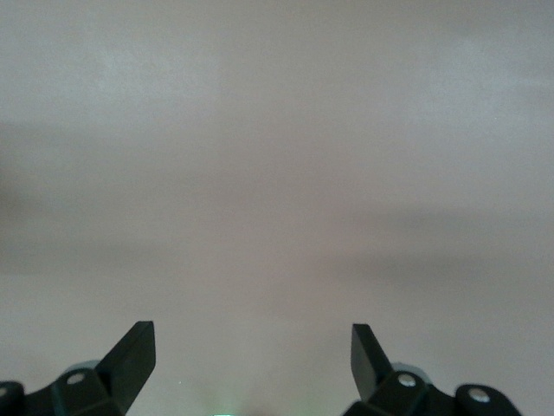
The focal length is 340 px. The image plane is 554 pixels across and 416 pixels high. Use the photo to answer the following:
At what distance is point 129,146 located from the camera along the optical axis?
0.524m

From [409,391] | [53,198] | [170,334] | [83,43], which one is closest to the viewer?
[409,391]

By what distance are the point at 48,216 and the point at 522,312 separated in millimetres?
831

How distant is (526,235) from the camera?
554 millimetres

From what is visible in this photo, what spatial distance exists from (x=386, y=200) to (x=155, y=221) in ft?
1.245

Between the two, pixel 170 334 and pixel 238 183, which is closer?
pixel 238 183

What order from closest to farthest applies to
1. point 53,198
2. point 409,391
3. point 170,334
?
point 409,391, point 53,198, point 170,334

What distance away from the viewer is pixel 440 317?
589mm

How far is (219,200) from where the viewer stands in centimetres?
54.3

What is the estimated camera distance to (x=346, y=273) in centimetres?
57.0

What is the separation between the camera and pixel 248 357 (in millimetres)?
609

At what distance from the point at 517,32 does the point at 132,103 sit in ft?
1.903

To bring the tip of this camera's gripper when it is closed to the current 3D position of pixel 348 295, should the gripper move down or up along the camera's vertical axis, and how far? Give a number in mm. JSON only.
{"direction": "down", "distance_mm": 90}

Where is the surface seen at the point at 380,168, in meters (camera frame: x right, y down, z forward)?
(0.160, -0.065, 0.530)

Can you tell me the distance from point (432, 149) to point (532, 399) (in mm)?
519

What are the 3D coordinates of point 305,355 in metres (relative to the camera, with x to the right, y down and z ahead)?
(0.047, 0.266, 0.608)

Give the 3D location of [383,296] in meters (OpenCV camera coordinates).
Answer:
(0.180, 0.152, 0.580)

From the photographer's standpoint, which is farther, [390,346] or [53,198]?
[390,346]

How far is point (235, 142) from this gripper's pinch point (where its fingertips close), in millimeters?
398

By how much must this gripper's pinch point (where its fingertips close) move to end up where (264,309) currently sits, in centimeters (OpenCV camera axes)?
(-1.5, 11.6, 42.3)

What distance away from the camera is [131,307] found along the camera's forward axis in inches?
23.11

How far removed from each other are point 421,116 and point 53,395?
0.539m

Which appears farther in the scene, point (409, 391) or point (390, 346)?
point (390, 346)

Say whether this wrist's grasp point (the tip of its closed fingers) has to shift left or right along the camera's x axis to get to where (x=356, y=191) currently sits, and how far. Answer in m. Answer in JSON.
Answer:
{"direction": "right", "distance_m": 0.134}

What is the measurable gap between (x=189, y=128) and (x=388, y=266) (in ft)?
1.298

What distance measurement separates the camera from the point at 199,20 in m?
0.482

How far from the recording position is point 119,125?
51.6cm
